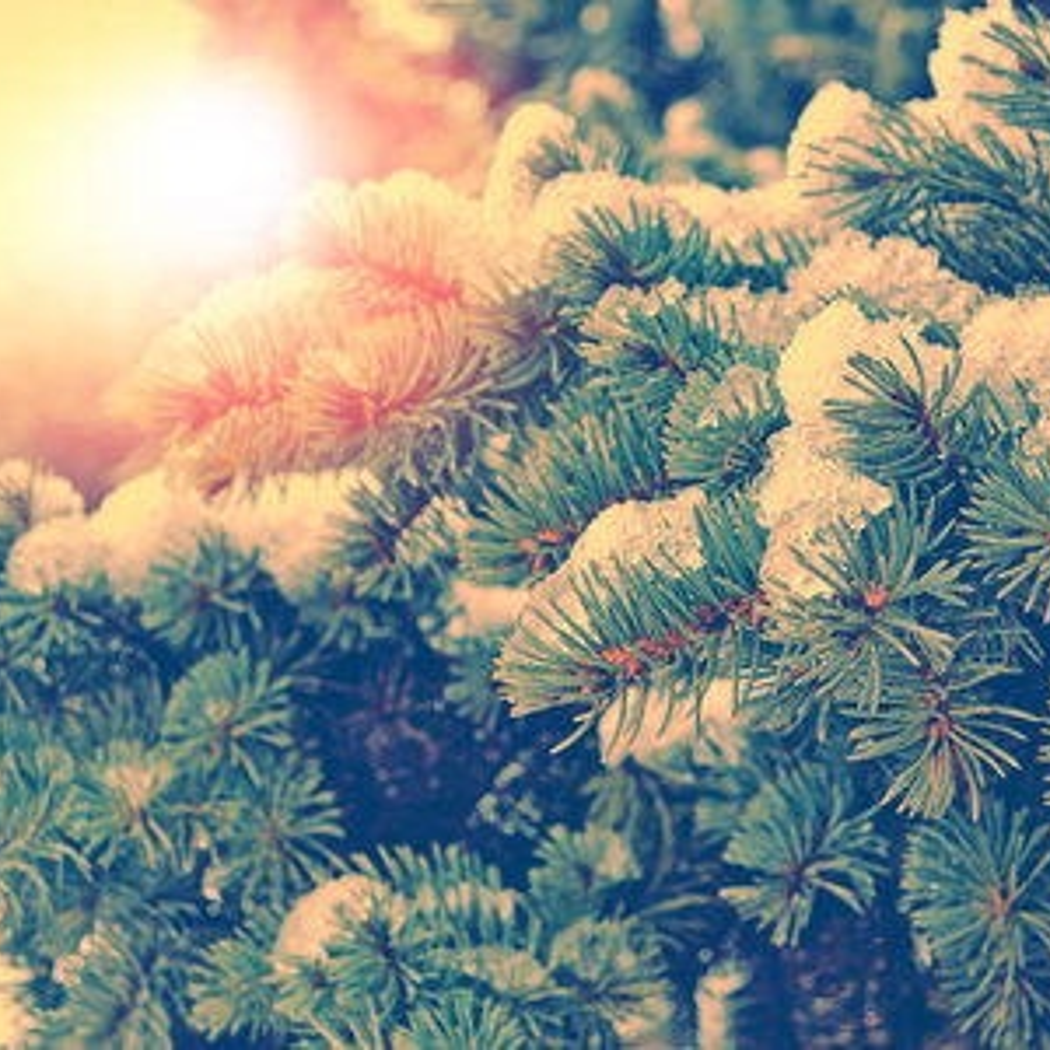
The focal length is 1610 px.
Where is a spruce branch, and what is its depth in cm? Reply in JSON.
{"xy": [645, 628], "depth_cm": 51.3}
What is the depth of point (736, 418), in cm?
52.5
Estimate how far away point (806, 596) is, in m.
0.508
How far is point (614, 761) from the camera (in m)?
0.725
